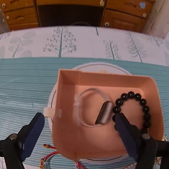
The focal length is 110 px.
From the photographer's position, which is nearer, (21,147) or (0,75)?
(21,147)

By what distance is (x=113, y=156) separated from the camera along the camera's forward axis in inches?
5.03

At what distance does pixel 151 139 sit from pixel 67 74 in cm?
15.1

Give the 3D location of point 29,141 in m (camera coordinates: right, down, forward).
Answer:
(-0.041, 0.044, 0.068)

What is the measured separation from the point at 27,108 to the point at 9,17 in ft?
3.041

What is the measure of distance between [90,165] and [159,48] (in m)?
0.387

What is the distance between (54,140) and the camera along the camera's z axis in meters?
0.122

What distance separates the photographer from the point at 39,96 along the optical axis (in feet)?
0.653

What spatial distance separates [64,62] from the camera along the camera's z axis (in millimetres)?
240

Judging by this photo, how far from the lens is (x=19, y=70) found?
0.726 feet

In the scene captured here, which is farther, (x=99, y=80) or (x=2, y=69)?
(x=2, y=69)

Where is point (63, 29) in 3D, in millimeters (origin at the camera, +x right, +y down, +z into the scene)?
(-62, -165, 297)

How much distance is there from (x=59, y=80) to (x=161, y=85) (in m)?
0.243

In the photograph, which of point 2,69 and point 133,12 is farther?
point 133,12

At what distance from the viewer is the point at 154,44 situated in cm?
30.8

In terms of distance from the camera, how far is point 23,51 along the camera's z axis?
0.816 ft

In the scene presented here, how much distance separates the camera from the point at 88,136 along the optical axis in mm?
171
